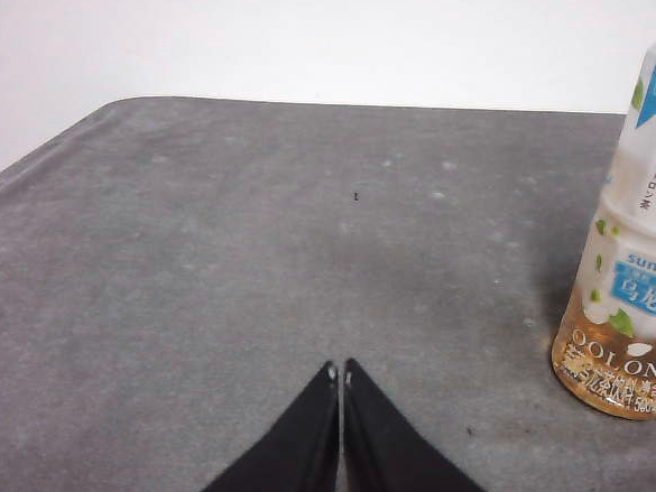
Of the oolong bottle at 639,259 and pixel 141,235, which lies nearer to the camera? The oolong bottle at 639,259
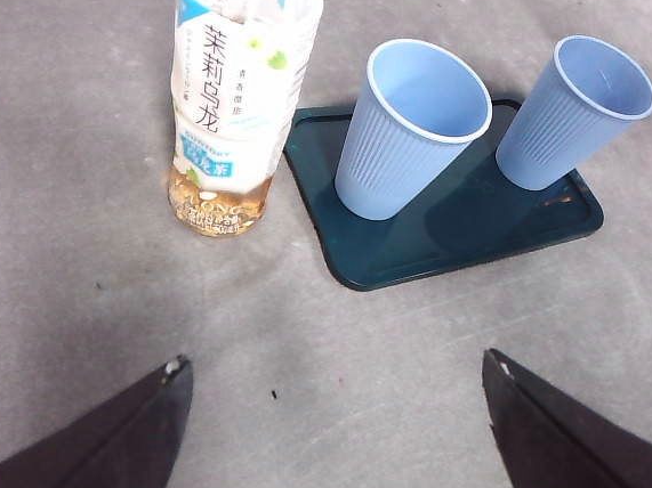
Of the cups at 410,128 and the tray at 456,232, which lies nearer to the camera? The cups
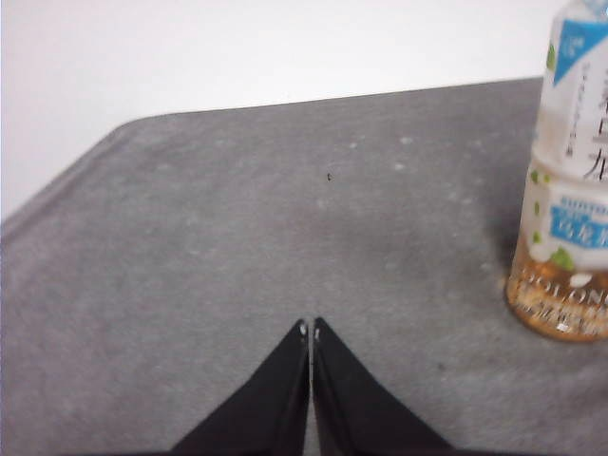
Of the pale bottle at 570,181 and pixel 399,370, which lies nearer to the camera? The pale bottle at 570,181
